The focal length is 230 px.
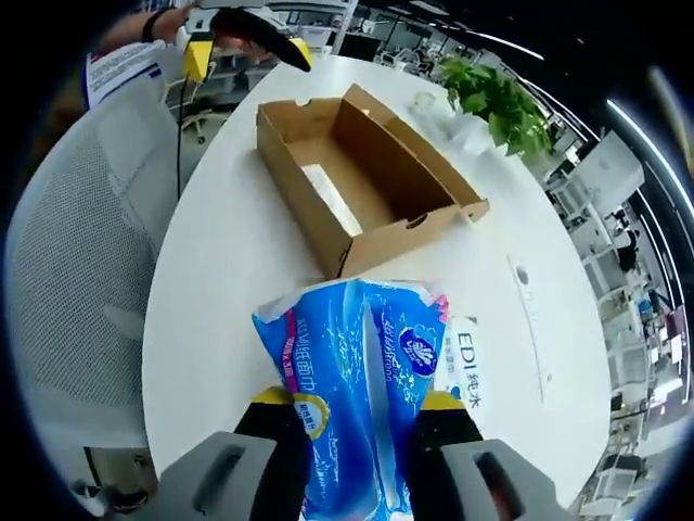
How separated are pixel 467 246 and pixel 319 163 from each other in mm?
282

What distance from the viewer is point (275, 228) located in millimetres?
263

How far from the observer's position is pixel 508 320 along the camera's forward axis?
31.0 cm

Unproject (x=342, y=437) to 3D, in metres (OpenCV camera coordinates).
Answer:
(-0.006, 0.055, 0.067)

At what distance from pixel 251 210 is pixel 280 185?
2.07 inches

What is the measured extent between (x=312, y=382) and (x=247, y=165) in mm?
349

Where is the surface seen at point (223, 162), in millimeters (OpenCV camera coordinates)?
(-218, -192, 289)

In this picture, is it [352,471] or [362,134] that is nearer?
[352,471]

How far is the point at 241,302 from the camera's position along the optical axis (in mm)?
214

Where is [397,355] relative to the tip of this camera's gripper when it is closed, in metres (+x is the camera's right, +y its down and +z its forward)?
(0.003, -0.028, -0.047)

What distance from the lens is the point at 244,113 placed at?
0.369 meters

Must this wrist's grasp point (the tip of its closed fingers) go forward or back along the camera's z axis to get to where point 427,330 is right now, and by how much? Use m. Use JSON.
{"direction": "back", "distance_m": 0.038}

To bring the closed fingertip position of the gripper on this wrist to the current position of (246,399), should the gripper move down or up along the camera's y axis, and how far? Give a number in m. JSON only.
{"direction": "down", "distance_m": 0.056}

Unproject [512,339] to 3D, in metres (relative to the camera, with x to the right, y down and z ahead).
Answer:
(0.243, 0.093, 0.297)

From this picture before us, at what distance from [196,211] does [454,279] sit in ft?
1.219

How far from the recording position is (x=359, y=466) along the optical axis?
64 millimetres

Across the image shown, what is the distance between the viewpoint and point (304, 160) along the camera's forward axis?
13.00 inches

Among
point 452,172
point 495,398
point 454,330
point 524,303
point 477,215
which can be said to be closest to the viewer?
point 454,330

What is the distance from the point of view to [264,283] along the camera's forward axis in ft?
0.754

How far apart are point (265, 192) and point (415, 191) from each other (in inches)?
8.14

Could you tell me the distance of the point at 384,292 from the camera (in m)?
0.092

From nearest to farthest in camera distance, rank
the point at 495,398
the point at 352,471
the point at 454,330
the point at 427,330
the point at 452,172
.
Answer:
the point at 352,471 → the point at 427,330 → the point at 454,330 → the point at 495,398 → the point at 452,172

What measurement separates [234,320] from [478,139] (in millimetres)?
728

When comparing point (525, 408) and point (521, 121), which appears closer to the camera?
point (525, 408)

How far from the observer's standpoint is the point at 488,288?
0.324m

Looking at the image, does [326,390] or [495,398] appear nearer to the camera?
[326,390]

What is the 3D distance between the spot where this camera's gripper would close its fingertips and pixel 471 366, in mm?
107
